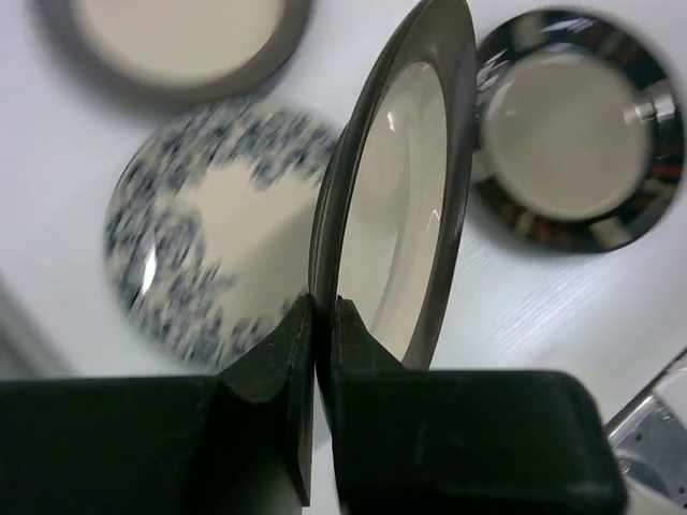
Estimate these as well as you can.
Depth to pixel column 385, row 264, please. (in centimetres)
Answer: Approx. 22.7 cm
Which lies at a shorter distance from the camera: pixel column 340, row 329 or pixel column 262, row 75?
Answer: Pixel column 340, row 329
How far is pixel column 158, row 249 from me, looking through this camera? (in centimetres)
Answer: Approx. 33.6 cm
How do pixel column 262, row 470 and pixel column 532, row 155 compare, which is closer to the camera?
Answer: Pixel column 262, row 470
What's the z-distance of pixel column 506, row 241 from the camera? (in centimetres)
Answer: Approx. 37.6 cm
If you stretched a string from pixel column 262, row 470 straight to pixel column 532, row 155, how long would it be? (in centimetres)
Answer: Approx. 38.5 cm
